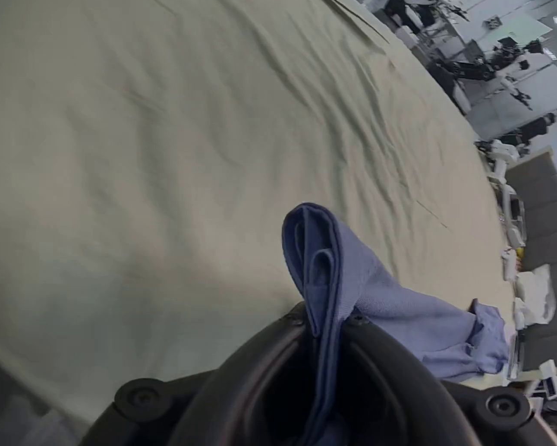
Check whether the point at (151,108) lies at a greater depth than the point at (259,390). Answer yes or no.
Yes.

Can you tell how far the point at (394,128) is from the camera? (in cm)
40.8

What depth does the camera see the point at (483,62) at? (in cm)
154.2

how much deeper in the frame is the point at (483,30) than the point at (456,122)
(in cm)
188.2

